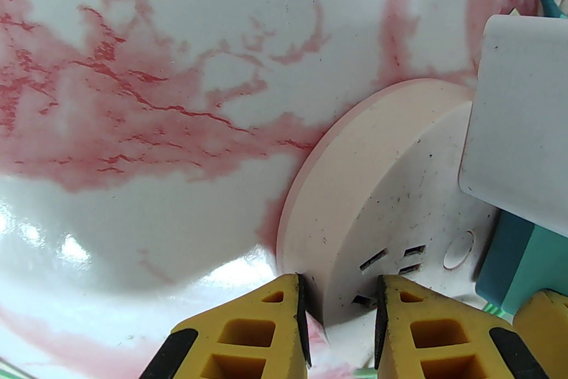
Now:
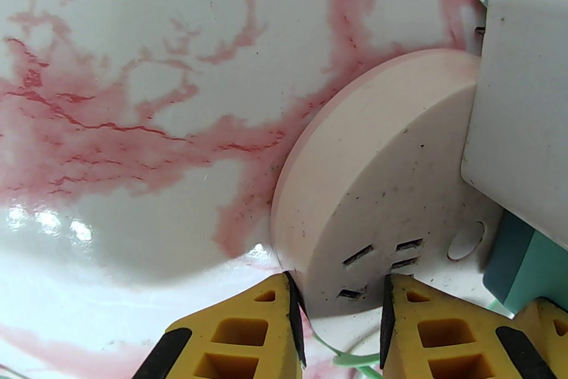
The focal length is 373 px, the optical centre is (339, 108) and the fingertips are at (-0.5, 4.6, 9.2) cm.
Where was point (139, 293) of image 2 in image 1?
[173, 284]
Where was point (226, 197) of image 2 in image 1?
[275, 191]
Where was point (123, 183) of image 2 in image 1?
[181, 168]
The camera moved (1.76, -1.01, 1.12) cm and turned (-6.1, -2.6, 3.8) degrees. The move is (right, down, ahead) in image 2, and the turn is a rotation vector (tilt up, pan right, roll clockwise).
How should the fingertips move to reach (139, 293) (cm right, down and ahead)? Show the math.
Same point in image 1: (173, 284)
Lens distortion: too large to triangulate
Estimated depth ≈ 8.4 cm
Right of the camera ≈ -5.8 cm
Down from the camera ≈ 5.4 cm
Offset = (right, down, depth) − fingertips = (-5.8, 5.4, 8.4) − (-0.5, 4.6, 9.2) = (-5.3, 0.8, -0.8) cm
If I closed now, would that point be between the fingertips? no
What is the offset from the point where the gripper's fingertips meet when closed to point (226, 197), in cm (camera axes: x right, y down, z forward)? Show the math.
Same point in image 1: (275, 191)
Lens distortion: small
With the camera's turn undone = (275, 191) rotated by (6.1, 2.6, -3.8) degrees = (297, 153)
Shift in x = 297 − 226 = 71 px
Pixels from centre = 297 − 339 = -42 px
Depth = (focal length × move right − pixels from centre × move ahead) ÷ shift = (373 × 1.76 − (-42) × 1.12) ÷ 71 = (656.48 − (-47.04)) ÷ 71 = 703.52 ÷ 71 = 9.9 cm
Right of the camera ≈ -3.2 cm
Down from the camera ≈ 2.5 cm
Offset = (right, down, depth) − fingertips = (-3.2, 2.5, 9.9) − (-0.5, 4.6, 9.2) = (-2.7, -2.1, 0.7) cm
If I closed now, would that point be between the fingertips? no
